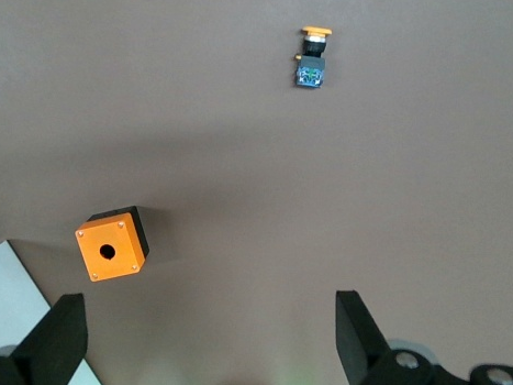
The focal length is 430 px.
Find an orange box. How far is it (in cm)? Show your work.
Location: (112, 242)
Edges: (82, 253), (144, 235)
Apparent span = √((144 − 82)² + (253 − 235)²) = 65 px
True span ≈ 8.7 cm
Depth = focal length × true span / apparent span = 430 × 8.7 / 65 = 57.6 cm
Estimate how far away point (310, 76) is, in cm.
55.9
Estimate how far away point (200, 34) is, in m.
0.579
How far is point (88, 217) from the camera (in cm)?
63.6
